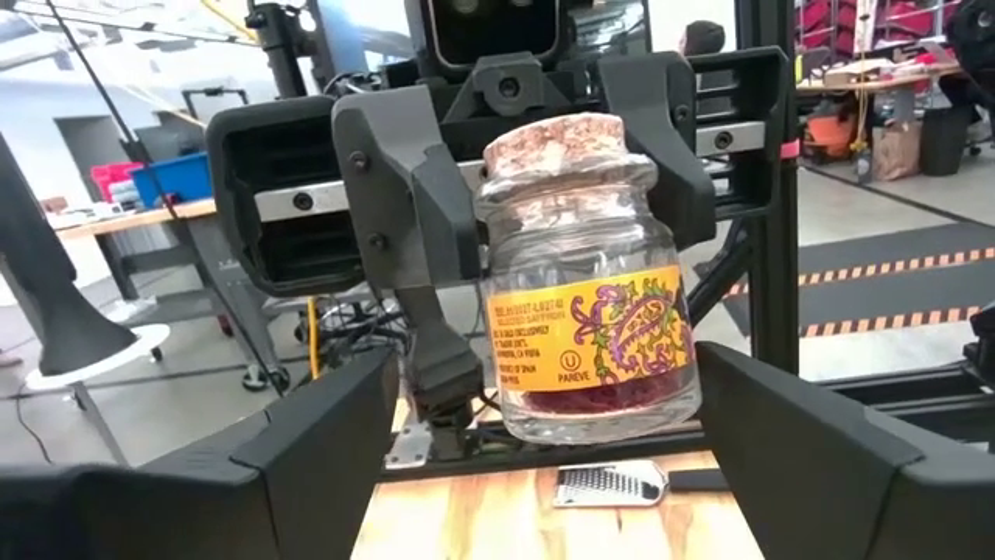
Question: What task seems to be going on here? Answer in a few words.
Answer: Robot grippers handling a spice jar

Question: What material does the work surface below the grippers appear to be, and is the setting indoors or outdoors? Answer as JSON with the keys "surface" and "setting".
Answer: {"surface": "wood", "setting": "indoors"}

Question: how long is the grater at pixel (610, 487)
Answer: roughly 4.7 inches

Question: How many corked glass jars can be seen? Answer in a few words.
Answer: One jar

